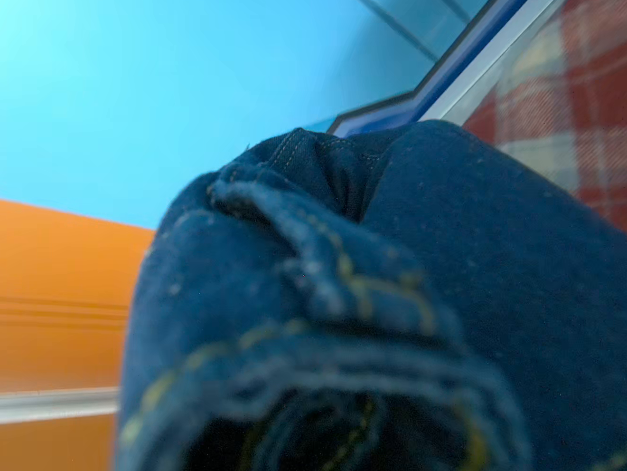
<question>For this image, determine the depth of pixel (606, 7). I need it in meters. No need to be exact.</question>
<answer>0.24</answer>
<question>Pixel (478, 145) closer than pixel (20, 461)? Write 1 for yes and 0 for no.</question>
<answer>1</answer>
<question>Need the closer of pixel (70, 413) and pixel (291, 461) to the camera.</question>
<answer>pixel (291, 461)</answer>
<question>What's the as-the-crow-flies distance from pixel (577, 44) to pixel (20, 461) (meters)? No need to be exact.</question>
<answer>1.05</answer>
